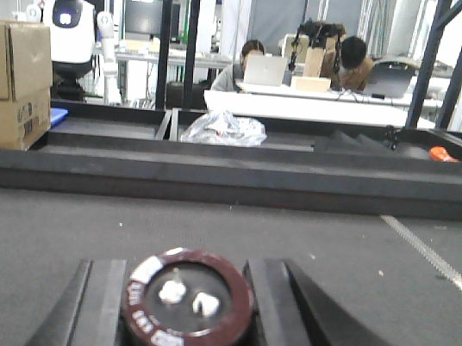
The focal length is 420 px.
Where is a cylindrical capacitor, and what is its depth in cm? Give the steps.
Position in the image: (187, 299)
Opposite edges: (126, 321), (250, 321)
Apparent span = 250 - 126 = 124 px
Physical span ~ 2.7 cm
Depth = focal length * physical span / apparent span = 420 * 2.7 / 124 = 9.1 cm
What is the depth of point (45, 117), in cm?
100.0
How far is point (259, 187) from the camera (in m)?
0.796
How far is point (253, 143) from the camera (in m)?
1.531
